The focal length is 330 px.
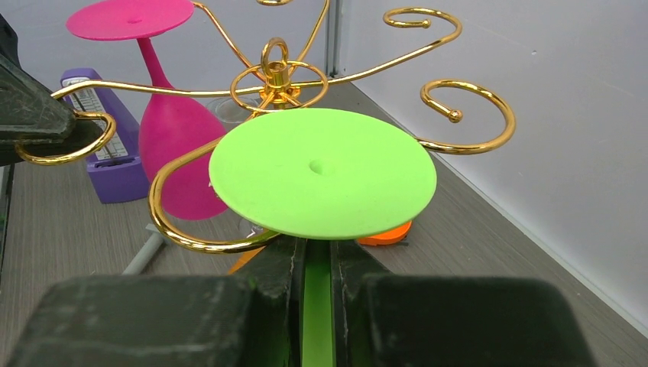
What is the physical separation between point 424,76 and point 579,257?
397mm

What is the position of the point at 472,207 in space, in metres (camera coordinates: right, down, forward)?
(0.250, 0.039, 0.560)

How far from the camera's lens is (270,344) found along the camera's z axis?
52 mm

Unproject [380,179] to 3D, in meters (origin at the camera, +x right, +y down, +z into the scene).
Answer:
(0.018, -0.002, 0.109)

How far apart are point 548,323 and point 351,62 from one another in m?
0.866

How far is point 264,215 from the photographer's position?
0.095 meters

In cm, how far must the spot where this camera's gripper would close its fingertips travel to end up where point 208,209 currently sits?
17.4

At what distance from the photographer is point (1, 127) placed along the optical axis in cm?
14.2

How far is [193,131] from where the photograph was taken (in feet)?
0.867

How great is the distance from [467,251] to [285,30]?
2.053 ft

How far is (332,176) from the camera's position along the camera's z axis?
0.111 m

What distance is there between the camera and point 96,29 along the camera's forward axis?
0.197 meters

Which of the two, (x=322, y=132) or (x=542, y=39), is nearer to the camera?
(x=322, y=132)

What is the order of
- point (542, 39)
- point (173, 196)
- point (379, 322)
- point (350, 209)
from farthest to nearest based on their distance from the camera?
point (542, 39)
point (173, 196)
point (350, 209)
point (379, 322)

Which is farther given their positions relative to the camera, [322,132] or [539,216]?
[539,216]

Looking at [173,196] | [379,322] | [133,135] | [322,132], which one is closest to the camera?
[379,322]

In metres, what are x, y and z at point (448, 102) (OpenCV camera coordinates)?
(0.225, -0.149, 0.603)

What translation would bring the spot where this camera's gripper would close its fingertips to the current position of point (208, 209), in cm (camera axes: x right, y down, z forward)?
(-10.0, 0.5, 14.2)

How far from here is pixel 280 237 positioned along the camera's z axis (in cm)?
10.9

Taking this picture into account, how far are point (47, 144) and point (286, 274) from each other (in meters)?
0.150

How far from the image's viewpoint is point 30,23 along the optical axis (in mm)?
549

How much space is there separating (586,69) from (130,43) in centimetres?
75.3

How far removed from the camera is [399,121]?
2.422 ft

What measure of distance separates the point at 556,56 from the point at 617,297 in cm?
34.3

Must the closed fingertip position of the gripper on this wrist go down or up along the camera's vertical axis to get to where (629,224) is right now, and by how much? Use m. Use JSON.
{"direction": "down", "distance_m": 0.034}

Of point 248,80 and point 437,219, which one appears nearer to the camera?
point 437,219

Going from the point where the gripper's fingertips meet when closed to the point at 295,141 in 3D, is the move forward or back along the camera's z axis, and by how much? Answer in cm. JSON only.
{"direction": "back", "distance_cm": 2.7}
